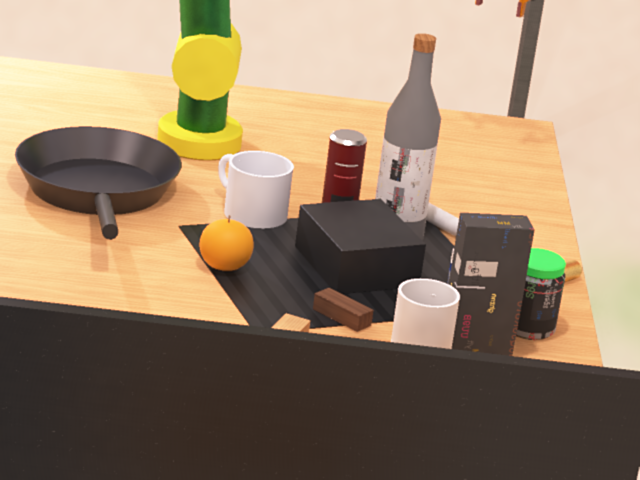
Is the gap between the camera and the bottle at column 411, row 141 smaller than 4 feet?
No
Tell me by how much the spot at column 621, row 159 is farther from the camera than the can at column 344, row 166.
About 8.3 feet
More than 16 feet between the camera and the box at column 490, row 280?
No
Does the camera see the mug at column 257, row 188 from a shorter distance than the spot at column 436, row 405?
No
